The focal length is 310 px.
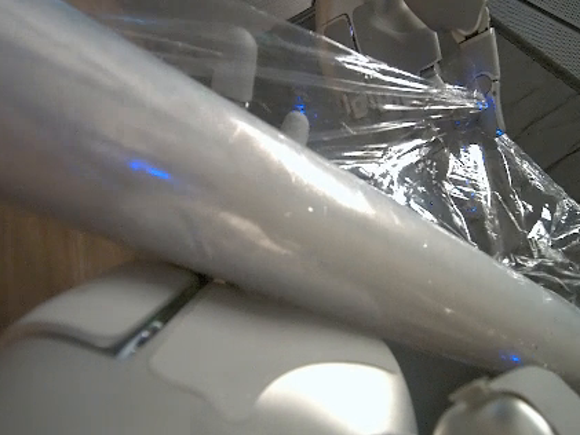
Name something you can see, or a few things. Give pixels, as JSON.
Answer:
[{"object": "roll", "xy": [241, 197]}, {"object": "sheet", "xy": [488, 209]}]

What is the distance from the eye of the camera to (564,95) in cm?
56.4

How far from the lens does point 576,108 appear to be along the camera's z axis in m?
0.55

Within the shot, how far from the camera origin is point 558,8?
648 mm

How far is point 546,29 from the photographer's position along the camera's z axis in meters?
0.64

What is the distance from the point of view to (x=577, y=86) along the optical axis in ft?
1.85

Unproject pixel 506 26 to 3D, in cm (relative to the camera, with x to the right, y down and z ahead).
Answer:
(50.2, -40.8, 67.1)

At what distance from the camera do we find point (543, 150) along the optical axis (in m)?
0.53

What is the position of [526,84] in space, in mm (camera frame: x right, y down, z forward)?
(499, -259, 599)

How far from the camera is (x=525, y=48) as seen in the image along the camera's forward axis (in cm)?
63.5

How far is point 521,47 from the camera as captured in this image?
640mm
